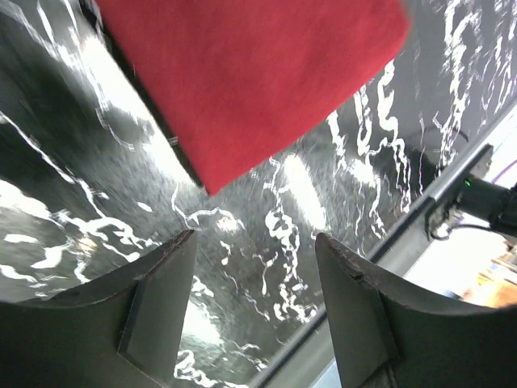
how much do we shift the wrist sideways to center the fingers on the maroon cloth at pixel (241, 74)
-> Left 10 mm.
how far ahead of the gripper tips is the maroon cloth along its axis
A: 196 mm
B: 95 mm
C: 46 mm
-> B
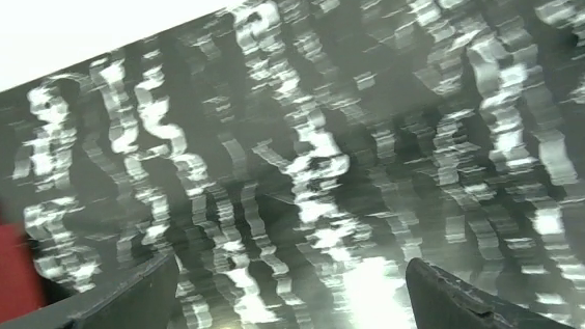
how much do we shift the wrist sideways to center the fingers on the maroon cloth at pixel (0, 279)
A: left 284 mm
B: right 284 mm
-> A
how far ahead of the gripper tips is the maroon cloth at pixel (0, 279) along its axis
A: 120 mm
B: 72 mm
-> A
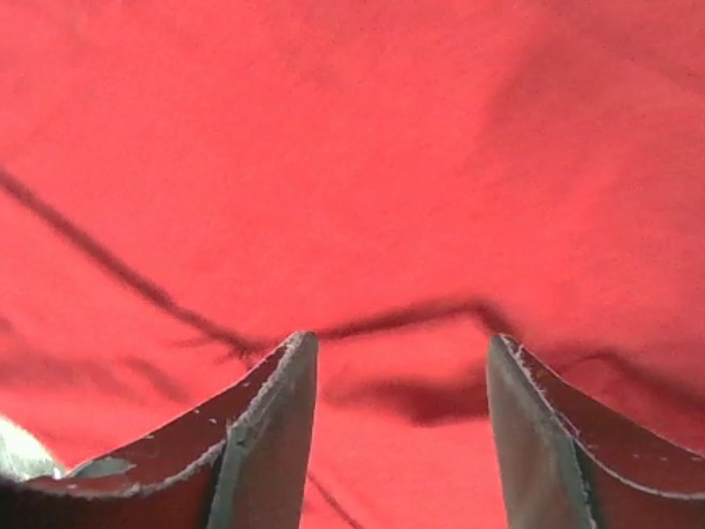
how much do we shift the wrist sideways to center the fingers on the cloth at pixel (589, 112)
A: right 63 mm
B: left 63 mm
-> A
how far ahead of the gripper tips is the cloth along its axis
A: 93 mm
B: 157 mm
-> A
